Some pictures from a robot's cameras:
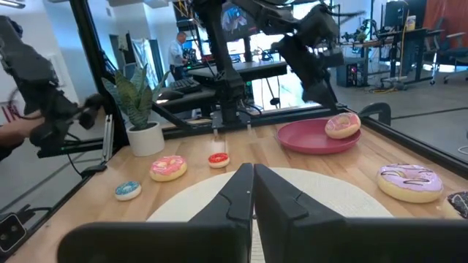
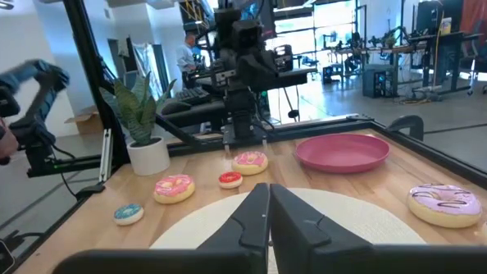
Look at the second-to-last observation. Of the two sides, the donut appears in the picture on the right.
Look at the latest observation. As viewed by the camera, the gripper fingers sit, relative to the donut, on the left.
